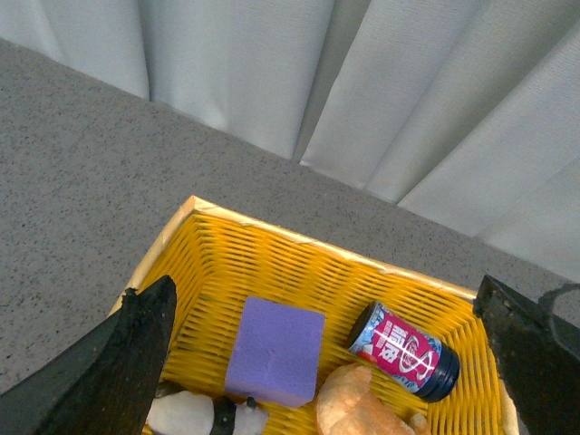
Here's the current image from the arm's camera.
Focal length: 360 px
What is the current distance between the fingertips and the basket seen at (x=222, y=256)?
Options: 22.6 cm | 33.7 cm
22.6 cm
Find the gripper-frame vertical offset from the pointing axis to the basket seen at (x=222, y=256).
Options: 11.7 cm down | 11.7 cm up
11.7 cm down
